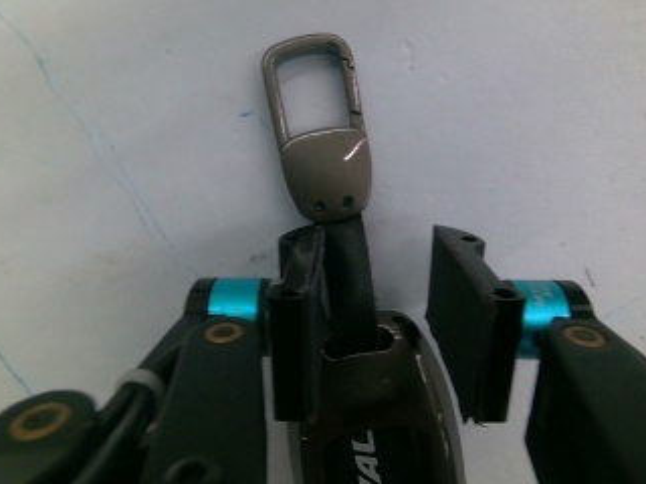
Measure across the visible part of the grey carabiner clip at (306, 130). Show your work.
Real size: about 2.1 cm
Edge pixels: (277, 136), (362, 119)
Size in the image = sqrt((362 - 277)^2 + (136 - 119)^2) = 87 px
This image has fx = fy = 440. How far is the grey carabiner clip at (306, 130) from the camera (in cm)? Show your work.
Distance = focal length * real size / size in the image = 440 * 2.1 / 87 = 10.6 cm
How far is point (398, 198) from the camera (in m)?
0.110
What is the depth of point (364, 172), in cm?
10.2
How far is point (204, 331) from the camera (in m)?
0.067
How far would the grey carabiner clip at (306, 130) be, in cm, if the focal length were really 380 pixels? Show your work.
Distance = focal length * real size / size in the image = 380 * 2.1 / 87 = 9.2 cm
